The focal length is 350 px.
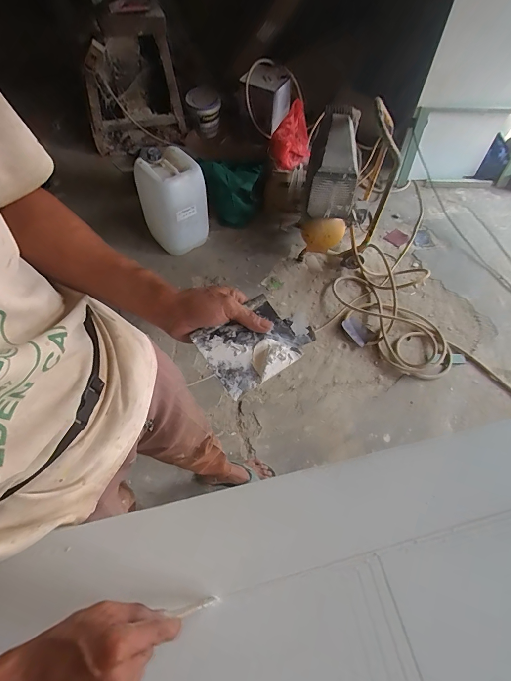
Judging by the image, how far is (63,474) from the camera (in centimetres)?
39.8

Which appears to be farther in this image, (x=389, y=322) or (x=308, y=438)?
(x=389, y=322)

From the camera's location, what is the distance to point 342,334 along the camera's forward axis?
1.545 metres

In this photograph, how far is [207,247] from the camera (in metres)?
1.812

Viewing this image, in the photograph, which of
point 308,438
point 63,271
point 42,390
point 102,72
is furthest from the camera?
point 102,72

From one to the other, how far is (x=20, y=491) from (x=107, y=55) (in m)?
2.076

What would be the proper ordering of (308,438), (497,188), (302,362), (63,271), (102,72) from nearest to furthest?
(63,271)
(308,438)
(302,362)
(102,72)
(497,188)

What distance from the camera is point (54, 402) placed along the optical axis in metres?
0.342

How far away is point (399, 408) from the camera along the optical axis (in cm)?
134.9

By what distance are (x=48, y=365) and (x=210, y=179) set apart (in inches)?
62.88

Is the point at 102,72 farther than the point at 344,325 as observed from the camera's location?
Yes

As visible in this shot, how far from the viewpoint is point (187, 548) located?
430mm

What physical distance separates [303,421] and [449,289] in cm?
98.9

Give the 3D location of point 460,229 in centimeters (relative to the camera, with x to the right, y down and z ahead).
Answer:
(106.5, -57.6, 181.4)

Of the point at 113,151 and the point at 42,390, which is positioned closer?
the point at 42,390

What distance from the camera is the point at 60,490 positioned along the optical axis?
402mm

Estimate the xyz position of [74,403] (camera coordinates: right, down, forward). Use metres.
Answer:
(-0.183, 0.064, 0.354)

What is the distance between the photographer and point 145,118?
6.642ft

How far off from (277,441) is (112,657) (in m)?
1.015

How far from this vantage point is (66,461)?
1.270 ft

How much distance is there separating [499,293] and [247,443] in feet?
4.426

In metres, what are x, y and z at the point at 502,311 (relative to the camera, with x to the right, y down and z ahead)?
(1.144, -0.134, 1.621)

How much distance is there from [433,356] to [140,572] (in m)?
1.392
